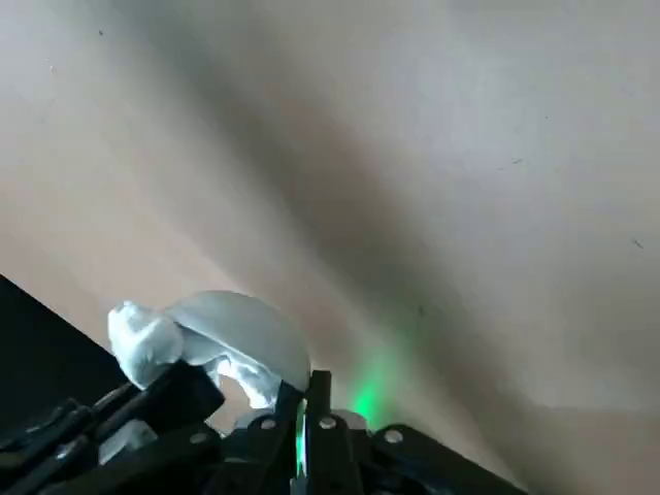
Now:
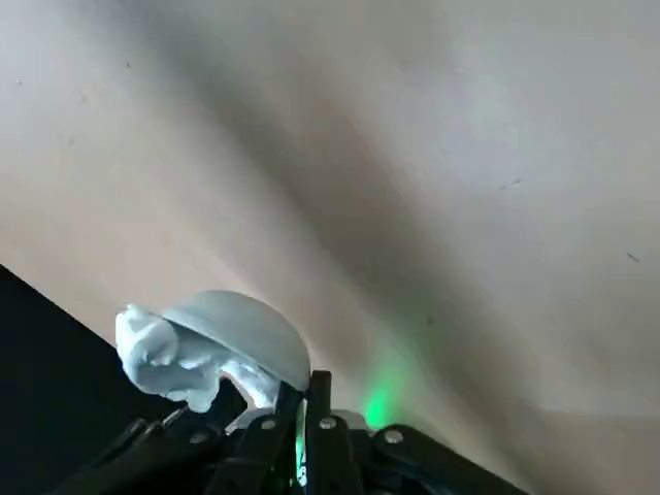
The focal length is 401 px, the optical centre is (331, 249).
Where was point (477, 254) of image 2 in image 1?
[471, 243]
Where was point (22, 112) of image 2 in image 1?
out of view
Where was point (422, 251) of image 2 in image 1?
[413, 240]
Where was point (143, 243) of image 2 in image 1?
[119, 233]
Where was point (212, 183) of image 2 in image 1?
[191, 167]
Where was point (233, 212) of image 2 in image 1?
[213, 199]
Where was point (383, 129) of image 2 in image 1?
[373, 106]
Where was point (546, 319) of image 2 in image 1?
[540, 312]
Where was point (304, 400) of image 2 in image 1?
on the gripper
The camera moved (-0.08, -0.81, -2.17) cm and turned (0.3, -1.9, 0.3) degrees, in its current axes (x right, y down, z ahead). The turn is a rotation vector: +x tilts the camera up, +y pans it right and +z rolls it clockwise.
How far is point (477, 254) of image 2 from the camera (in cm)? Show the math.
Same point in image 1: (471, 243)
Lens distortion: small
Corrected for the turn = (471, 243) rotated by (-0.3, 1.9, -0.3) degrees = (486, 244)
Shift in y = 244 − 254 = -10 px
Pixels from centre = 244 − 249 = -5 px
Depth = (focal length × move down − pixels from centre × move ahead) ÷ shift = (401 × (-0.81) − (-5) × (-2.17)) ÷ (-10) = (-324.81 − 10.85) ÷ (-10) = -335.66 ÷ (-10) = 33.6 cm
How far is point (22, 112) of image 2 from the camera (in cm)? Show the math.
Same point in image 1: out of view, so can't triangulate
Estimated depth ≈ 44.9 cm
